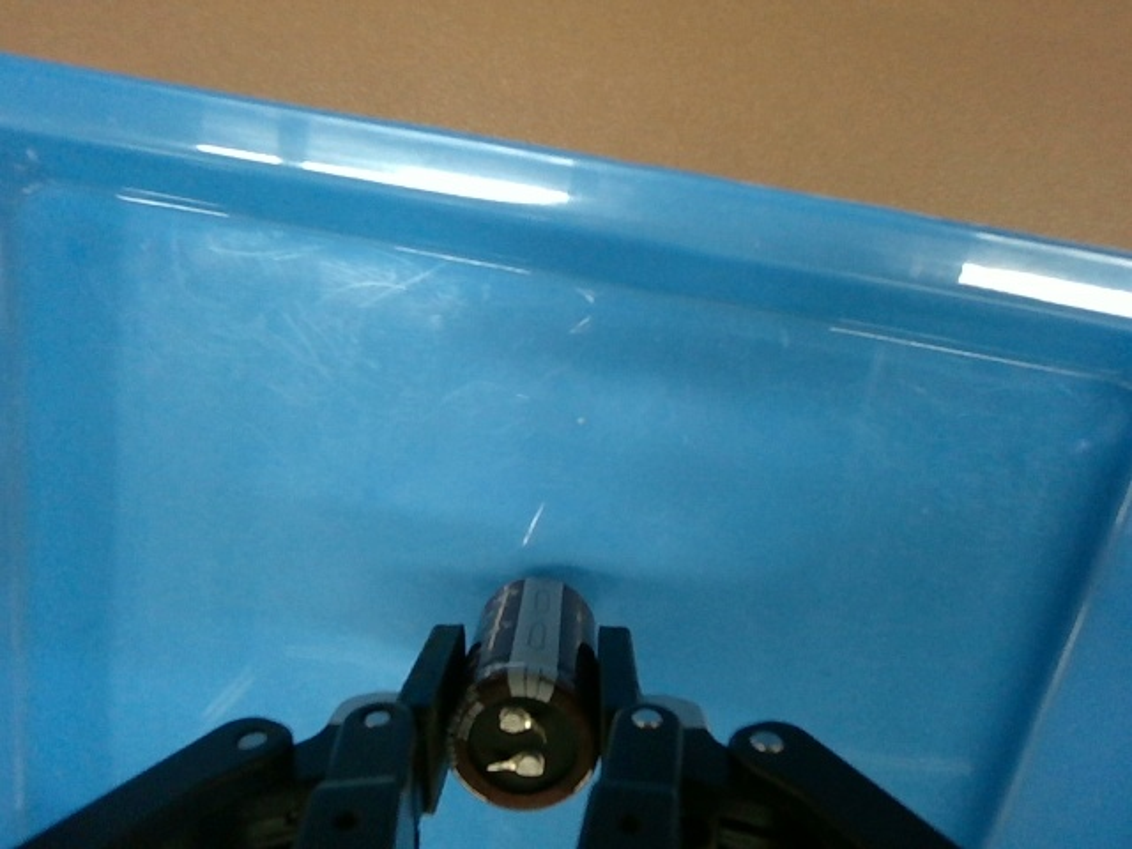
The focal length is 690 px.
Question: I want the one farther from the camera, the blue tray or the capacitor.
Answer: the blue tray

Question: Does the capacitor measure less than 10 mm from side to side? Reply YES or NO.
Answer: NO

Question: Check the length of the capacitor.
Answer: 51 mm

